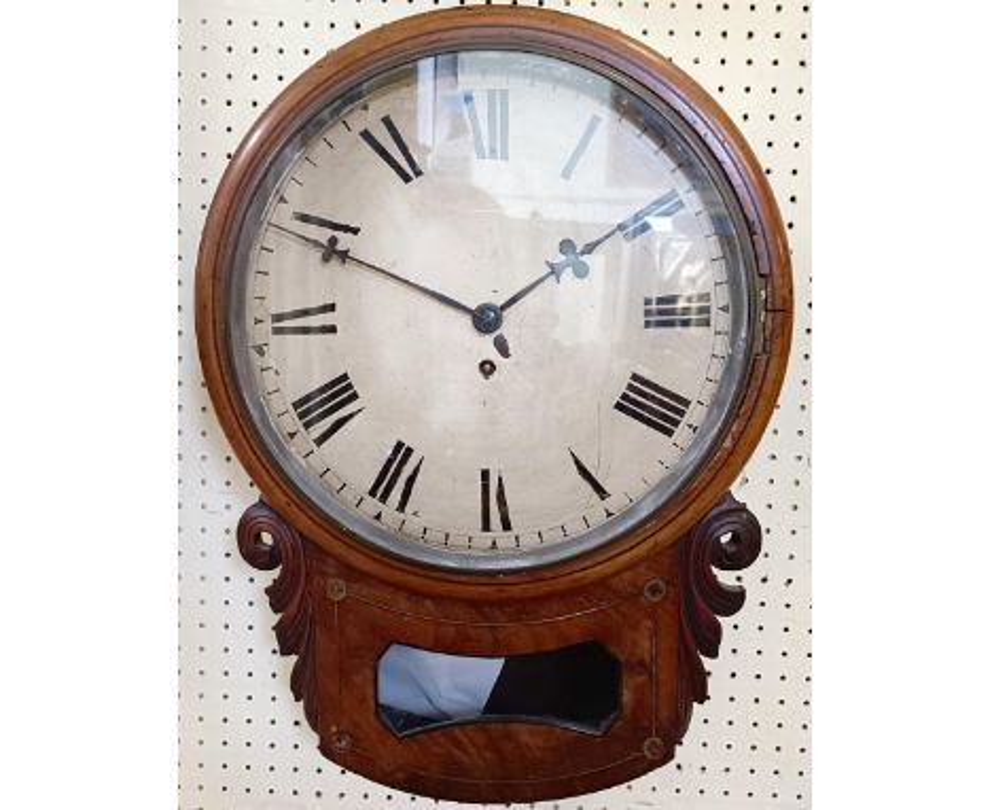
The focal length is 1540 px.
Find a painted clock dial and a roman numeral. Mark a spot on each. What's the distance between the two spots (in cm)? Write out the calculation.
Painted clock dial: at (490, 308), depth ≈ 92.1 cm
Roman numeral: at (651, 406), depth ≈ 91.8 cm
Offset across the image ≈ 11.3 cm
Depth offset = 92.1 − 91.8 = 0.3 cm
Distance = √(offset across the image² + depth offset²) = √(11.3² + 0.3²) = 11.3 cm
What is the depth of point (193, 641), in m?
0.989
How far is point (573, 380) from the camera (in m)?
0.920
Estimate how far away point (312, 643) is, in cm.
94.7
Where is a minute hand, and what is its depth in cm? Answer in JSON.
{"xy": [348, 257], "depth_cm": 92.5}
